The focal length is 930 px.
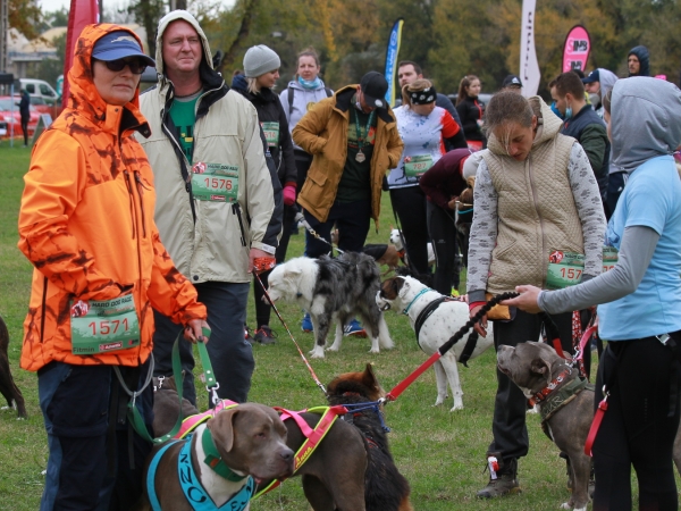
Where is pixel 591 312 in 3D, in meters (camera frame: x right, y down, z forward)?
(1.66, 0.38, 6.11)

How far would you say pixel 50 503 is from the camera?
3307mm

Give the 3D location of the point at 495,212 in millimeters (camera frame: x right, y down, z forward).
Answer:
(798, -219, 4773)

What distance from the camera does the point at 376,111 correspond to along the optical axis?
28.1 ft

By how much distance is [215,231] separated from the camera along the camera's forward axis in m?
4.60

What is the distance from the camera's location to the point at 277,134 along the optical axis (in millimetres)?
8186

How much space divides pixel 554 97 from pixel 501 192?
10.4 ft

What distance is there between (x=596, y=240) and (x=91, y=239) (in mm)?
2549

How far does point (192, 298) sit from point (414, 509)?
1.94m

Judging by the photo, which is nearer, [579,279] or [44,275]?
[44,275]

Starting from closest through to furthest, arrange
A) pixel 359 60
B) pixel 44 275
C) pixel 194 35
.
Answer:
pixel 44 275, pixel 194 35, pixel 359 60

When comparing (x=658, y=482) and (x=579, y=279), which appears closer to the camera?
(x=658, y=482)

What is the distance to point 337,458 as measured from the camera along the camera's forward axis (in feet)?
13.5

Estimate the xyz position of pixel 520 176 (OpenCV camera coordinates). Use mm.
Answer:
(898, -394, 4622)

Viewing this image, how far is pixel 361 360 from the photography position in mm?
8240

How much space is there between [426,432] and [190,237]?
244cm

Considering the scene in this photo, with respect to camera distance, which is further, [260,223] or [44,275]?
[260,223]

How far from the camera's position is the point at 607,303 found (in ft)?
11.9

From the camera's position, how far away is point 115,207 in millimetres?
3319

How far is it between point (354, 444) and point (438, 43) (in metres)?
50.9

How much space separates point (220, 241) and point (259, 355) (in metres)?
3.74

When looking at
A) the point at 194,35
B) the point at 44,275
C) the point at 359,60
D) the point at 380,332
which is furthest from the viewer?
the point at 359,60

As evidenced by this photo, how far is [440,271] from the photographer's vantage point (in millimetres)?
9106
